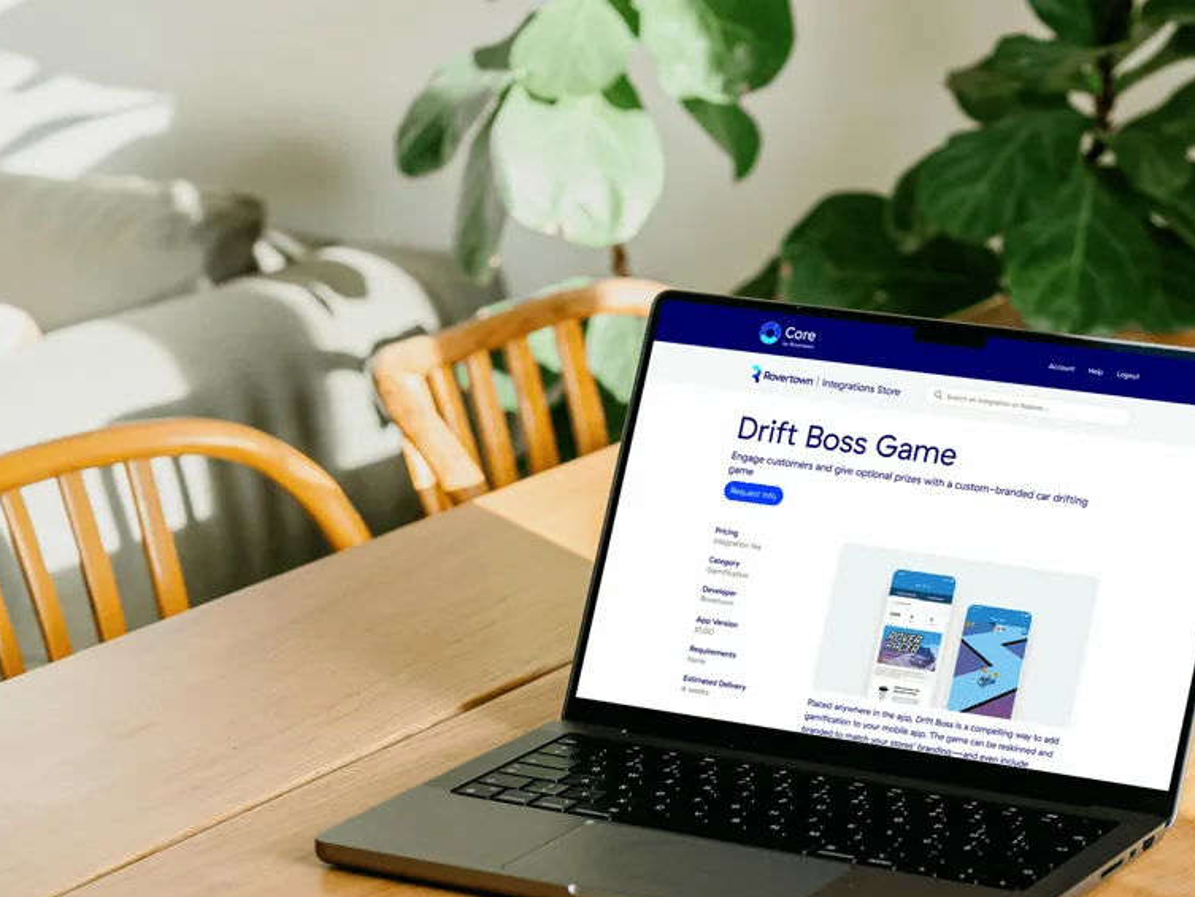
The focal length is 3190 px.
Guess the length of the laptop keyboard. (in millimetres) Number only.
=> 234
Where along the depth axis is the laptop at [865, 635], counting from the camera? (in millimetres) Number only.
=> 1204
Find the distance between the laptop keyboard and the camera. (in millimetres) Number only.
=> 1155
